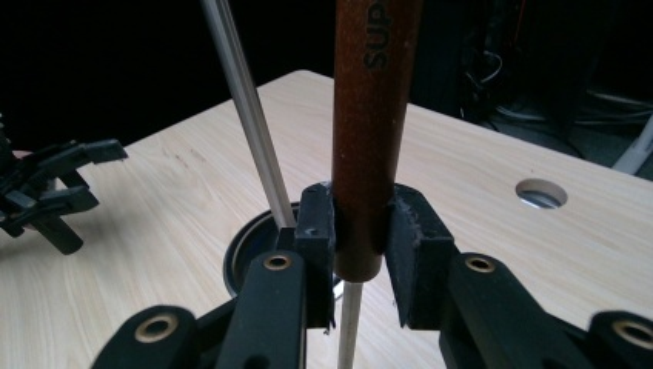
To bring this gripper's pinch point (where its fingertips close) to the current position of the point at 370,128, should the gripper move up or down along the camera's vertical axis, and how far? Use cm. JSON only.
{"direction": "up", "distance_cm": 1.9}

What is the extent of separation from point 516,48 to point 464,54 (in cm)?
36.8

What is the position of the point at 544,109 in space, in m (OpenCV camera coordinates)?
(0.979, -0.334, 1.489)

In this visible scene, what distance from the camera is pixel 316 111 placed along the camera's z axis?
579mm

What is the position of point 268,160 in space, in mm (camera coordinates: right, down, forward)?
(-45, -19, 267)

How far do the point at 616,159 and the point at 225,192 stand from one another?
1615 mm

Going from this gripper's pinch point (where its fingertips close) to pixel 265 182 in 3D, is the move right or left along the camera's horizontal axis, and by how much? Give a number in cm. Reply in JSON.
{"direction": "left", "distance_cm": 5.9}

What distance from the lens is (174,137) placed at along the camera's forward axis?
57.9cm

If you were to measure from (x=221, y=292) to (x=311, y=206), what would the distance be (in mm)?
276

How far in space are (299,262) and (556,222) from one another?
14.07 inches

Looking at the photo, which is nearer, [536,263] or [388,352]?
[388,352]

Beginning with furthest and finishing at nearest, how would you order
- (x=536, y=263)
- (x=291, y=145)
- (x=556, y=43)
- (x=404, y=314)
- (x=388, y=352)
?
(x=556, y=43) > (x=291, y=145) > (x=536, y=263) > (x=388, y=352) > (x=404, y=314)

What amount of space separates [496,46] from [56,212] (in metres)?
1.76

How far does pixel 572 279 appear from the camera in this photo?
285 millimetres

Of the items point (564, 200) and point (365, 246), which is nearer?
point (365, 246)

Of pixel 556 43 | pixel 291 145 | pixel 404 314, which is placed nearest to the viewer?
pixel 404 314

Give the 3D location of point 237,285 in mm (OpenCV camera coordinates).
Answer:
(-85, 98, 323)

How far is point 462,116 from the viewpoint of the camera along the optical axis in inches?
61.03

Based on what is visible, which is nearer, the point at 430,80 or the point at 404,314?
the point at 404,314

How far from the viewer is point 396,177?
1.379ft

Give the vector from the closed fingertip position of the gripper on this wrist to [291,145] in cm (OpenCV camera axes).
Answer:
(-6.0, -6.6, 39.6)

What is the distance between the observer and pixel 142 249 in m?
0.39

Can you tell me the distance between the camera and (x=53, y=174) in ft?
1.17

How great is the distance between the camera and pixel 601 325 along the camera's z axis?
0.05 meters

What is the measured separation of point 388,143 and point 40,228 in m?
0.44

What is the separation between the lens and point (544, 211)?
0.35m

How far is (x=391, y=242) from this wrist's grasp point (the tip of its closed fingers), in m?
0.03
